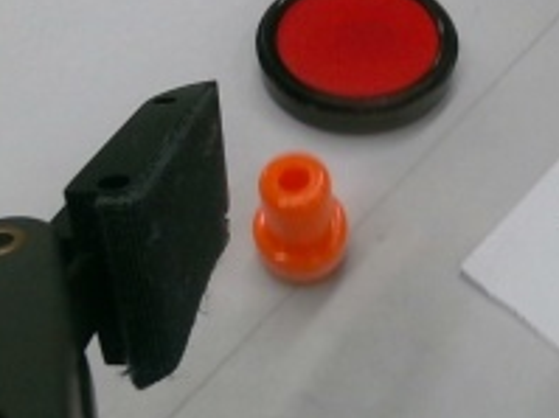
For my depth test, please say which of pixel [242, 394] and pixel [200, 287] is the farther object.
pixel [242, 394]
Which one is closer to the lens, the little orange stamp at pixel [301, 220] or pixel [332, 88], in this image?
little orange stamp at pixel [301, 220]
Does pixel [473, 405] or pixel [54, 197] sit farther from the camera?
pixel [54, 197]
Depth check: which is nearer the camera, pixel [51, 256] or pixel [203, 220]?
pixel [51, 256]
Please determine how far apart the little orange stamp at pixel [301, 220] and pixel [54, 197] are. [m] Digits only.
0.086
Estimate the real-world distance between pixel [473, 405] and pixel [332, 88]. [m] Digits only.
0.104
